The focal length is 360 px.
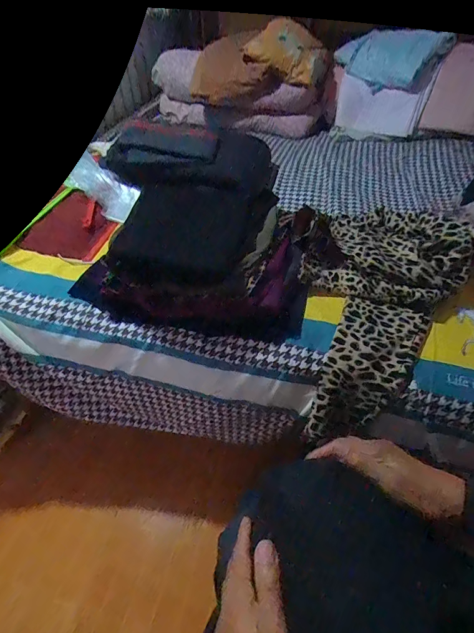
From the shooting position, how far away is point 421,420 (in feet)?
2.126

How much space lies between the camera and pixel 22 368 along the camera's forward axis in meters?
0.810

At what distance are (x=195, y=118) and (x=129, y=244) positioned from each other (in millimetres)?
846

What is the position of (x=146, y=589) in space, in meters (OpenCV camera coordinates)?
(-0.219, 0.658, 0.860)

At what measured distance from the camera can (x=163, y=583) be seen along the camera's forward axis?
2.837 ft

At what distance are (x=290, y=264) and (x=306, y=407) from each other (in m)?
0.286

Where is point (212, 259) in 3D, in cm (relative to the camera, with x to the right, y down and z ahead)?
(-4.6, -10.9, 68.2)

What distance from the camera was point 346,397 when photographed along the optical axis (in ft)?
2.149

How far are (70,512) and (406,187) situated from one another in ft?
4.445

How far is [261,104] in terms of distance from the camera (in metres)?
1.177

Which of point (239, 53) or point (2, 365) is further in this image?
point (239, 53)

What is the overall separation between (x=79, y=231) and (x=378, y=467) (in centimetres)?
79.2

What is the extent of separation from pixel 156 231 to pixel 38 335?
324 millimetres

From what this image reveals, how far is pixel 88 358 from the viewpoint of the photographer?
74.1cm

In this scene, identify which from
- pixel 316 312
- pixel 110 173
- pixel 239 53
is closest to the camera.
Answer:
pixel 316 312

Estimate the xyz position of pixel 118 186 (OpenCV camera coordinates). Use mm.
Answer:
(-320, -348, 960)

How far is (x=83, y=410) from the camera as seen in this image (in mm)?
891

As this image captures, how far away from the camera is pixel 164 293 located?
0.698m

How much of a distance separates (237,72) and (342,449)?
120.6 cm

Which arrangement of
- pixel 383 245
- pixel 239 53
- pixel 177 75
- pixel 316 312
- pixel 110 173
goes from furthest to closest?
pixel 177 75 → pixel 239 53 → pixel 110 173 → pixel 383 245 → pixel 316 312

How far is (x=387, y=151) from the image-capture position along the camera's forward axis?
126.2 cm

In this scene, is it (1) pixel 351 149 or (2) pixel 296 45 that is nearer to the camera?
(2) pixel 296 45

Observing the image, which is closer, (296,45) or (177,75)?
(296,45)
